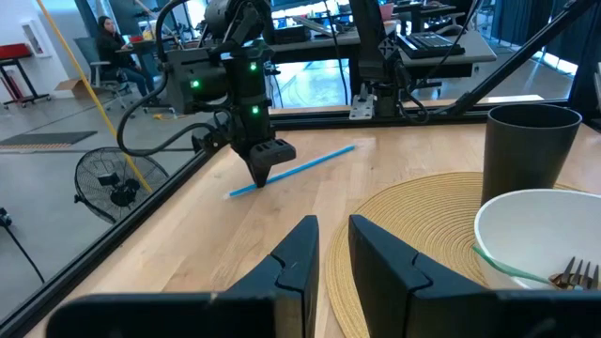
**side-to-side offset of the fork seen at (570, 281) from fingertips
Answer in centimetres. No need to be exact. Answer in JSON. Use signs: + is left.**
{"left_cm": -23}

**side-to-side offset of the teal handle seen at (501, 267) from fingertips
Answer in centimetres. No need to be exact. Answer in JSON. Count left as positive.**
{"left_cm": -13}

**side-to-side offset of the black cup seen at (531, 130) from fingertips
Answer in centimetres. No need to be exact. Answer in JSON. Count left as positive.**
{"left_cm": -20}

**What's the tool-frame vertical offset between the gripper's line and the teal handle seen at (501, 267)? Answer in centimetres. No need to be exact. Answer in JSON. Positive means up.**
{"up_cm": -8}

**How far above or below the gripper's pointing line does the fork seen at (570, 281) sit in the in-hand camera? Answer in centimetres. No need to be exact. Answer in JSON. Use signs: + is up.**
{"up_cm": -13}

